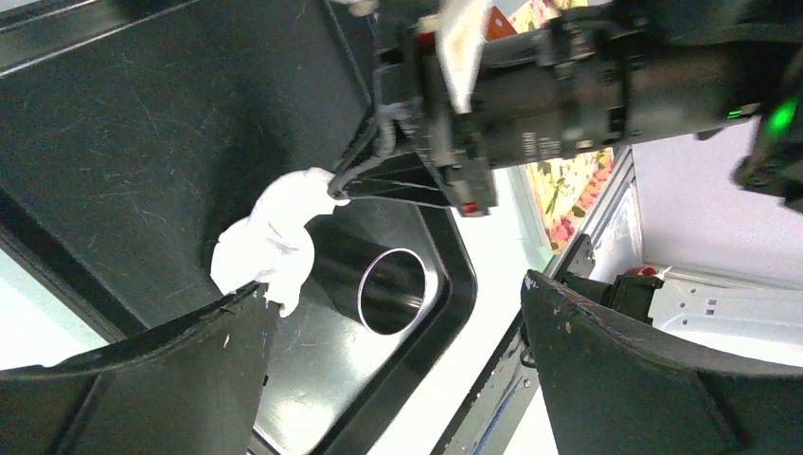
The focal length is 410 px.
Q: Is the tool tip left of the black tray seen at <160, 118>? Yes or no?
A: no
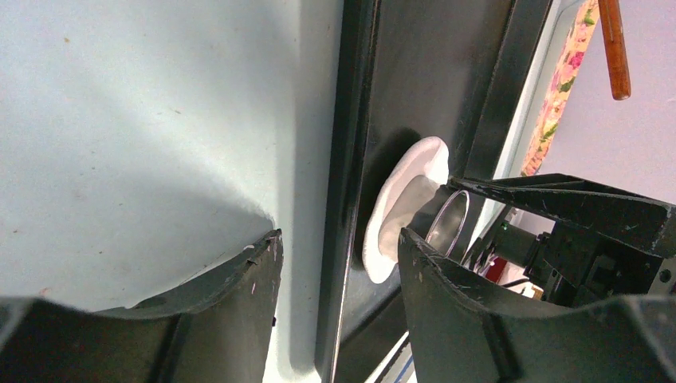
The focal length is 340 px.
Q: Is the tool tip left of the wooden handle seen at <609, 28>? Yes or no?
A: yes
